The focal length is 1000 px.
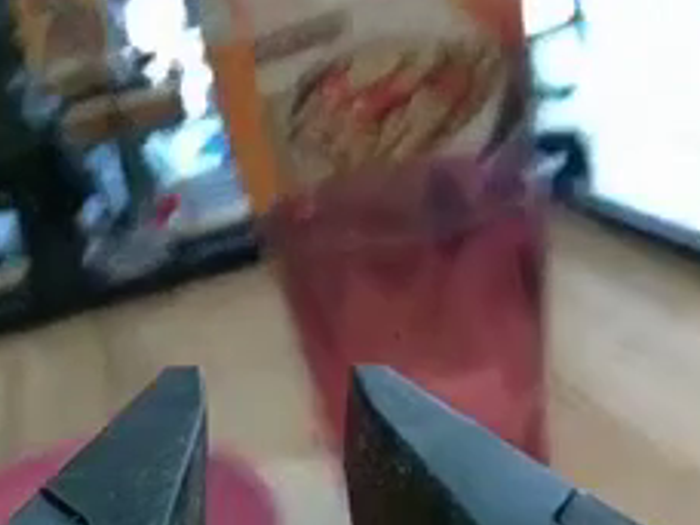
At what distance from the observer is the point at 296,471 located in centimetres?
48.5

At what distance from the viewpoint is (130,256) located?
84.0 centimetres

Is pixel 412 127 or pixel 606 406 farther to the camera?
pixel 412 127

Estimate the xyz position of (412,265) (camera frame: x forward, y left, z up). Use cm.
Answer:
(30.6, -1.8, -0.1)

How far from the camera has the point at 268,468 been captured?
49.5cm

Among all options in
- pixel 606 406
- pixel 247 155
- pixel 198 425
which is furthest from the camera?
pixel 247 155

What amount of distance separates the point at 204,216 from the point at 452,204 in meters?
0.58

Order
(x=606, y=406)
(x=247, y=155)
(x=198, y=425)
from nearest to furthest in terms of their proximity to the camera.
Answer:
(x=198, y=425)
(x=606, y=406)
(x=247, y=155)

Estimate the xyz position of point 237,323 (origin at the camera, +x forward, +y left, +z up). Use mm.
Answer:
(720, 84, -45)

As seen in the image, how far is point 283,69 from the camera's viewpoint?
2.327 ft

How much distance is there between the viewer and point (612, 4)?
4.49 metres

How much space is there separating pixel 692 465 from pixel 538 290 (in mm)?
150

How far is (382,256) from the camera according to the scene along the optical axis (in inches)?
11.98

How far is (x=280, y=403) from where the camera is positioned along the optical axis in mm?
580

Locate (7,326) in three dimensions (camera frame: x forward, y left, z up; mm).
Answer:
(790, 286, -54)

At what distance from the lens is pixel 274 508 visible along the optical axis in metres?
0.42

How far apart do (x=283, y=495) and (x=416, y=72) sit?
0.38m

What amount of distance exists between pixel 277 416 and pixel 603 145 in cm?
43.9

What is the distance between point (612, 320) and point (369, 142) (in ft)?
0.81

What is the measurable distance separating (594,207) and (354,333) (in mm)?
488

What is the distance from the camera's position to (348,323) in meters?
0.32
